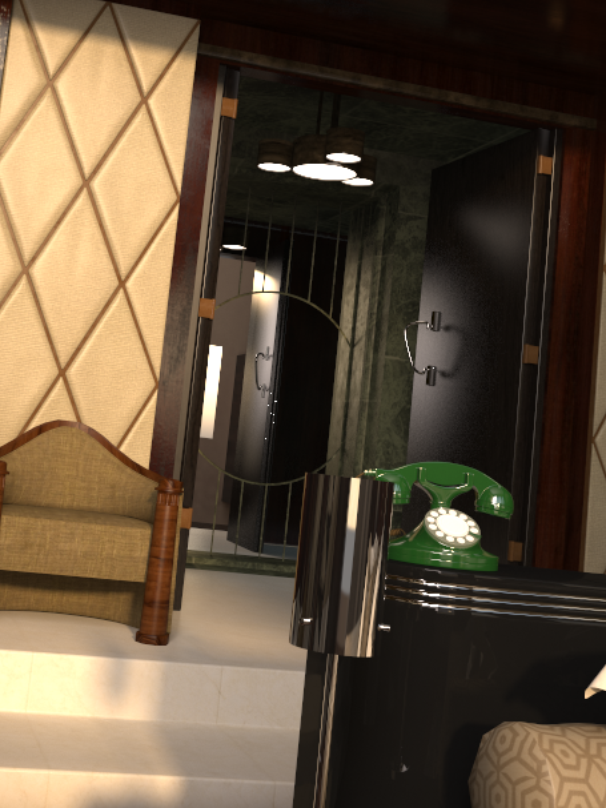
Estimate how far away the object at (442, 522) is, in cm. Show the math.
Endpoints: (363, 474), (496, 570)
True size ~ 21.5 cm
Size in pixels = sqrt((496 - 363)**2 + (570 - 474)**2) = 164 px
Focal length ~ 1180 px
Depth = focal length * true size / size in pixels = 1180 * 21.5 / 164 = 154.7 cm
